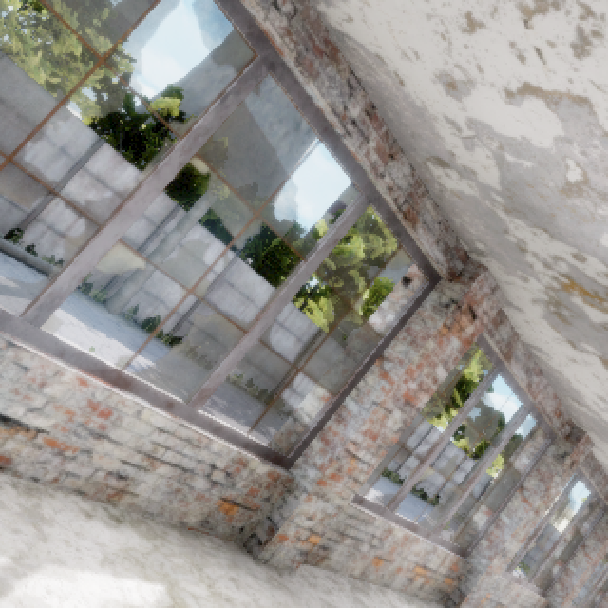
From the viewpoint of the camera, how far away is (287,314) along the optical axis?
80.7 feet

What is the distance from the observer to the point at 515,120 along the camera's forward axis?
298cm

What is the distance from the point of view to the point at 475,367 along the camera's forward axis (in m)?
36.2

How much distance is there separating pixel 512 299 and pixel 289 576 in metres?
3.21

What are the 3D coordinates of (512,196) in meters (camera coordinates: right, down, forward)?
(1.34, -0.68, 3.73)

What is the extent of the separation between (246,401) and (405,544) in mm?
14992

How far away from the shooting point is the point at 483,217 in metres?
4.37

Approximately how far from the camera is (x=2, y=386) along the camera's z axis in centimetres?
357

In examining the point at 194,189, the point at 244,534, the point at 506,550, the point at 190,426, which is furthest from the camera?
the point at 194,189

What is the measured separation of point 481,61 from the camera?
279 centimetres

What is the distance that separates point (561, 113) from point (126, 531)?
142 inches

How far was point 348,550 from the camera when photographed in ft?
20.6

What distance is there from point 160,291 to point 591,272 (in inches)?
721

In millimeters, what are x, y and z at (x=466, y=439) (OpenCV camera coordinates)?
(13053, 10783, 46475)

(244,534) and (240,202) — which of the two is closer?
(244,534)

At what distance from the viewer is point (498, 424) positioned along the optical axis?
46.6 meters

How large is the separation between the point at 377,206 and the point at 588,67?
2.46 metres

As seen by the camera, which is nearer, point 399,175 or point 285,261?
point 399,175

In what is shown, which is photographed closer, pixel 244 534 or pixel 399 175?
pixel 399 175

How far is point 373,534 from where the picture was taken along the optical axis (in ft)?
21.1

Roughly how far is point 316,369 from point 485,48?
24.4 m

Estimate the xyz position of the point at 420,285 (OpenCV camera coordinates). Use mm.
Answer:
(1095, -160, 5444)

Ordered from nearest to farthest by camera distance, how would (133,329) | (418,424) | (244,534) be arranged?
(244,534)
(133,329)
(418,424)
